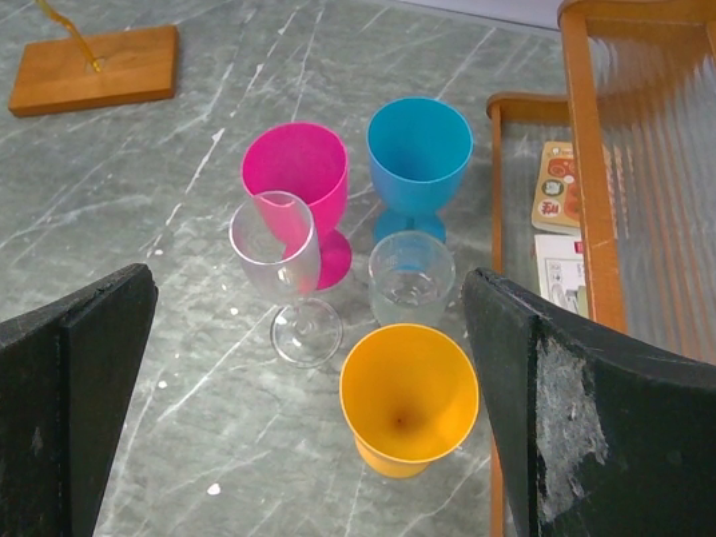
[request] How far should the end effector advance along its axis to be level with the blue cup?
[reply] 26.2 centimetres more.
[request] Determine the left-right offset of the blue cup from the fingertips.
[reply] 8.3 centimetres right or so.
